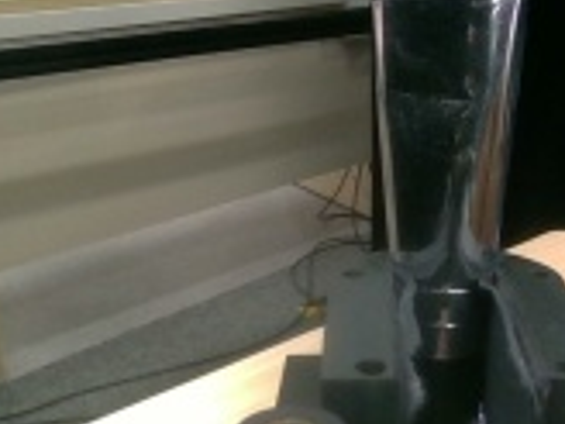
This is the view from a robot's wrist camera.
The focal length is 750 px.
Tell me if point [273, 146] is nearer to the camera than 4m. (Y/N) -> Y.
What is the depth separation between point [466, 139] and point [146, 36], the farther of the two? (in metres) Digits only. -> 1.00
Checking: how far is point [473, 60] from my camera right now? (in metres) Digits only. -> 0.09
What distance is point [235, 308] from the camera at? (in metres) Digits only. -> 1.85
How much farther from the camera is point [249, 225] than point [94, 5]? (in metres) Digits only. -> 0.69
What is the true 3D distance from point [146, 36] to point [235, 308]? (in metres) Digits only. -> 0.91
